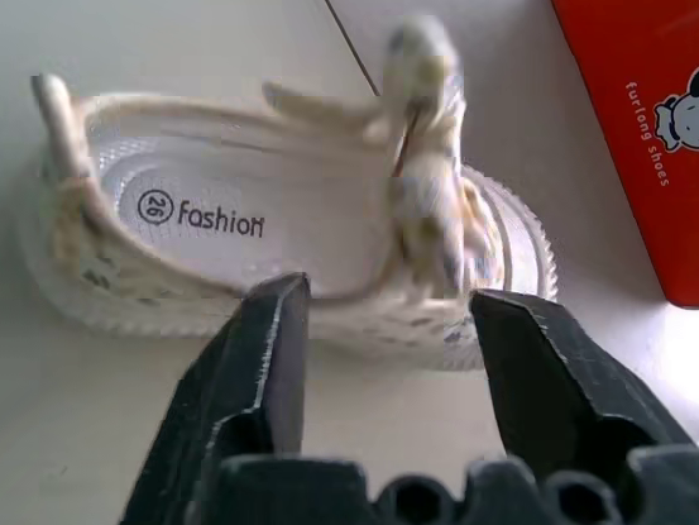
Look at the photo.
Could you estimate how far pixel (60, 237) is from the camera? about 0.126 m
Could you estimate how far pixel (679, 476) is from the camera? about 0.055 m
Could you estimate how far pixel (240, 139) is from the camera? about 0.168 m
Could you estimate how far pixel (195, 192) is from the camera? about 0.156 m
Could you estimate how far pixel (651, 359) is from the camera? about 0.258 m
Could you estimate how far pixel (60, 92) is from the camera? about 0.123 m
